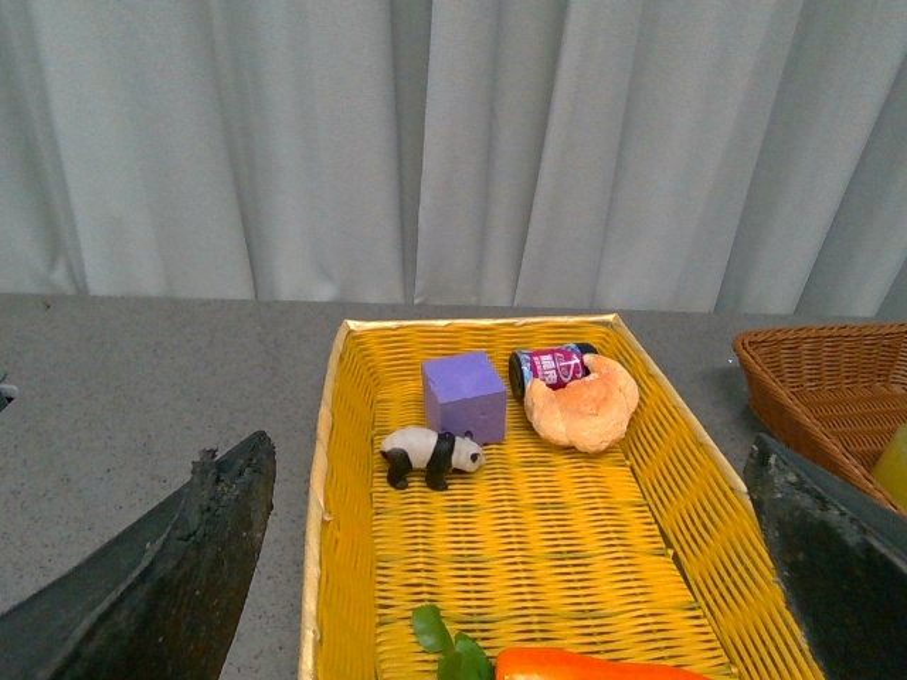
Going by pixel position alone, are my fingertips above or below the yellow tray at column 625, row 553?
In the photo, the fingertips are above the yellow tray at column 625, row 553.

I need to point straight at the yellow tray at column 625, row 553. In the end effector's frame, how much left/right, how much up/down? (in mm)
Shift 114 mm right and 261 mm down.

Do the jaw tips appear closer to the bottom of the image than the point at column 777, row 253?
Yes.

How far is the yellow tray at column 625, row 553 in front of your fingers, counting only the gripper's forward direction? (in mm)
Around 196 mm to go.

